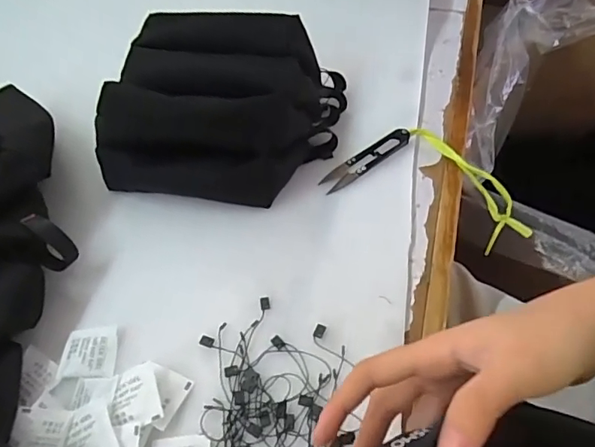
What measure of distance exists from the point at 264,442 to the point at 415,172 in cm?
27.4

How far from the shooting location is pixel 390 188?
1.524 ft

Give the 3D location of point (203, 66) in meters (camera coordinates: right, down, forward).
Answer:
(-0.083, -0.140, 0.451)

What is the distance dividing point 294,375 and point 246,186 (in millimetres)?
170

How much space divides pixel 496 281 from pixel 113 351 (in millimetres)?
510

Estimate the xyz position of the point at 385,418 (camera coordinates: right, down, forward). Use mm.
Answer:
(49, 110, 285)

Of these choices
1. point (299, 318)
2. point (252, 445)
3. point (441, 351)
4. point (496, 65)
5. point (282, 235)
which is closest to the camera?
point (441, 351)

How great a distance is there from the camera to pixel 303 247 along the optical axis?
433mm

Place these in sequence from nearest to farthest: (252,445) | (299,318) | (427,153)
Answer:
(252,445) < (299,318) < (427,153)

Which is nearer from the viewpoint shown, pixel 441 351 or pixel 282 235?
pixel 441 351

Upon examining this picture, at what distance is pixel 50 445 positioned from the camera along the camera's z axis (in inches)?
13.12

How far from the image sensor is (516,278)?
26.66 inches

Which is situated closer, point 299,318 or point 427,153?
point 299,318

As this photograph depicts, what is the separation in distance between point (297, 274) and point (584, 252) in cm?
36.6

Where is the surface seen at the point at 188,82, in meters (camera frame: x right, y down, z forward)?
(-0.093, -0.121, 0.432)

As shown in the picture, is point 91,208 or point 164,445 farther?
point 91,208

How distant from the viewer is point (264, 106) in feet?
1.40

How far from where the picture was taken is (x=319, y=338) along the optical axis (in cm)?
38.1

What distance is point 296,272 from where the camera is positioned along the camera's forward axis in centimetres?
42.1

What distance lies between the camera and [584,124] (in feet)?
3.54

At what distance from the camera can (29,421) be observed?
13.51 inches

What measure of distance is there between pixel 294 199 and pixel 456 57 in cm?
29.0

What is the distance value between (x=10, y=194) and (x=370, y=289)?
295 millimetres
